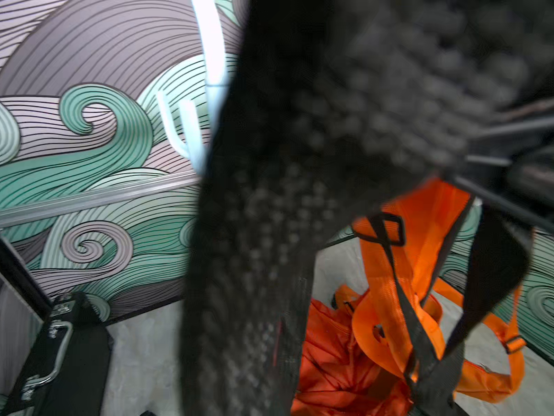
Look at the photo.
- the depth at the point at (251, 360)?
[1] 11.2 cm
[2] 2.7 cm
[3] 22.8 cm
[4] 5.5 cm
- 4
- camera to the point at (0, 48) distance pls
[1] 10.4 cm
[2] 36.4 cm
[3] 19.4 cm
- 2
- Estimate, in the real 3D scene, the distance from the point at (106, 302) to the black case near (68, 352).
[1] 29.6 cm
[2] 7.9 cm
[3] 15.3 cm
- 1
